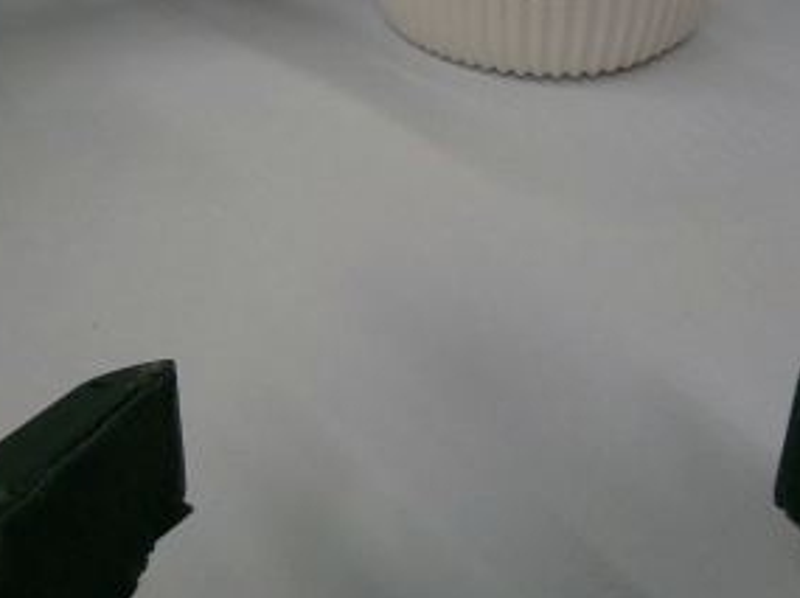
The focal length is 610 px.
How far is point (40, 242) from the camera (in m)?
0.204
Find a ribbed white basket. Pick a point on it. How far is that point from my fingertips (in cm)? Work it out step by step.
Where the fingertips would meet: pixel (465, 369), depth ≈ 11.2 cm
Ribbed white basket: pixel (523, 35), depth ≈ 22.6 cm
Forward = object depth - fingertip depth = 22.6 - 11.2 = 11.4 cm
Right of the fingertips ≈ 3.1 cm
Down from the fingertips ≈ -11.8 cm
Total distance = √(forward² + right² + down²) = √(11.4² + 3.1² + (-11.8)²) = 16.7 cm
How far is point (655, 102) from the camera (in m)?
0.223
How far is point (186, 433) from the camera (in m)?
0.151
